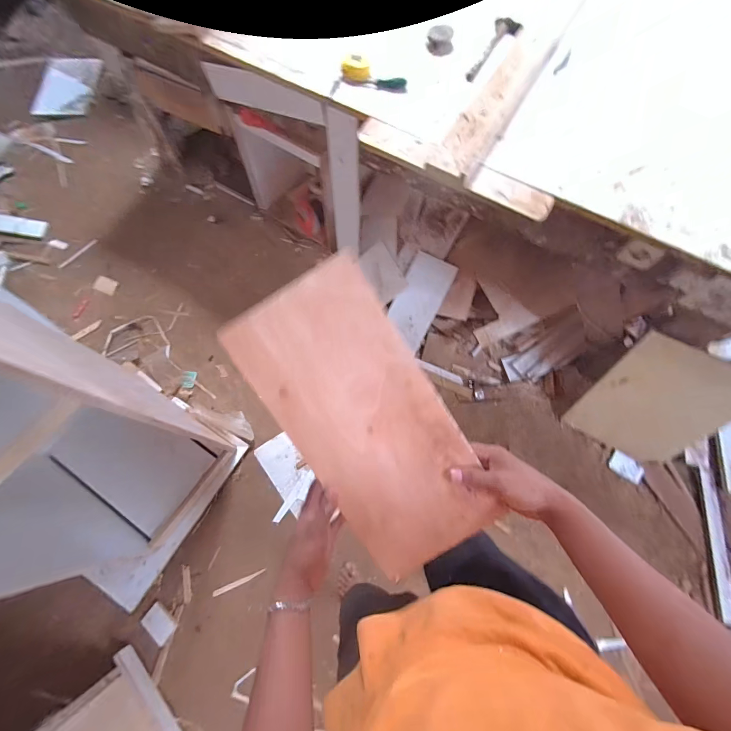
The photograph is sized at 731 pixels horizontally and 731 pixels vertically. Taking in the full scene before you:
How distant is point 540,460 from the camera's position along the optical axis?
1.378 metres

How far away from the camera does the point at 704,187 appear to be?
1067 millimetres

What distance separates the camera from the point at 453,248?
4.621 feet

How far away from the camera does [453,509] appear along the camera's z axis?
466mm

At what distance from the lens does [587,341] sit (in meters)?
1.288

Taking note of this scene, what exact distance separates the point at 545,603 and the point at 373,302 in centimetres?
47.2

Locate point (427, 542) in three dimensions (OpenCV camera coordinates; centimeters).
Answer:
(8.6, 24.6, 47.0)

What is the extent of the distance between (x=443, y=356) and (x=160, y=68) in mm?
1524

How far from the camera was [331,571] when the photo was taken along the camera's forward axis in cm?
121.2

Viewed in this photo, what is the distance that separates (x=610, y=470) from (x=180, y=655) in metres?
1.703

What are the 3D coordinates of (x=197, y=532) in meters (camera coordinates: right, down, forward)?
(-0.610, 0.605, 1.227)

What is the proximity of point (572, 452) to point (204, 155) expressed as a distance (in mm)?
2286

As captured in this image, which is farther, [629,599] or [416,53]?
[416,53]

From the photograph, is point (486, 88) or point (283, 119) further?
point (283, 119)

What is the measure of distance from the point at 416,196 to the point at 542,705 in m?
1.538

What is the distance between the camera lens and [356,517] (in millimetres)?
470

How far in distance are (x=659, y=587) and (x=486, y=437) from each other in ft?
3.657

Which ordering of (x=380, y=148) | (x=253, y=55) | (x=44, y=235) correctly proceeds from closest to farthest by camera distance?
(x=380, y=148)
(x=253, y=55)
(x=44, y=235)

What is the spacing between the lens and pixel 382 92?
0.892 m

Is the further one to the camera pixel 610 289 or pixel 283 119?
pixel 283 119

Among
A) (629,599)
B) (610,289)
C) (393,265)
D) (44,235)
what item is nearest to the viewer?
(629,599)

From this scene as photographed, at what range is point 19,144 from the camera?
1882mm

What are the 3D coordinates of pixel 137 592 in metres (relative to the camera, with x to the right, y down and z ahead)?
(-0.772, 0.768, 1.145)
